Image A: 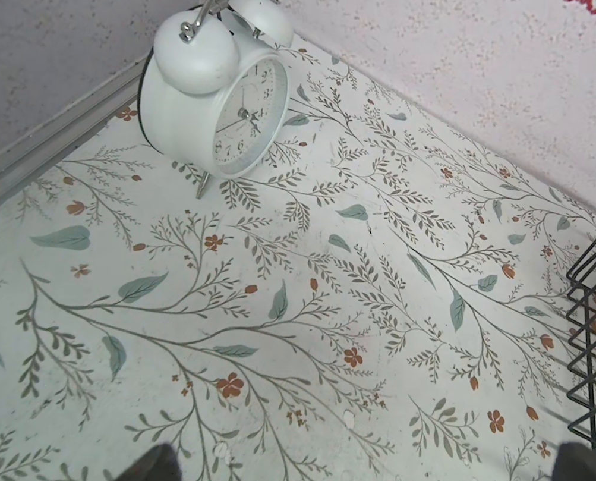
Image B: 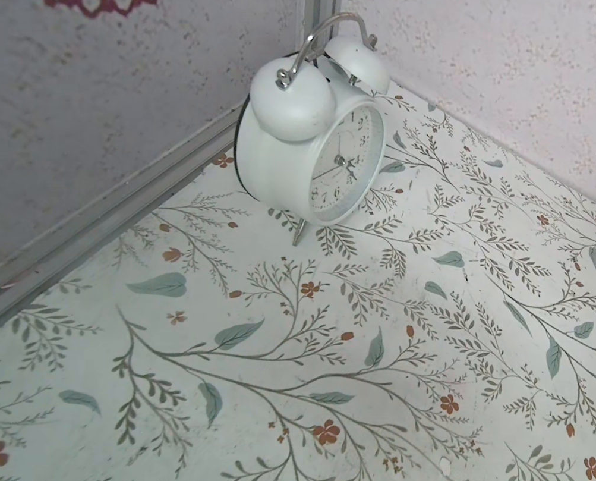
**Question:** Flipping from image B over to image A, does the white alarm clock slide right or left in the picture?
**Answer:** left

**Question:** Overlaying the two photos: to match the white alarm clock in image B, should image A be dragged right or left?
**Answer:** right

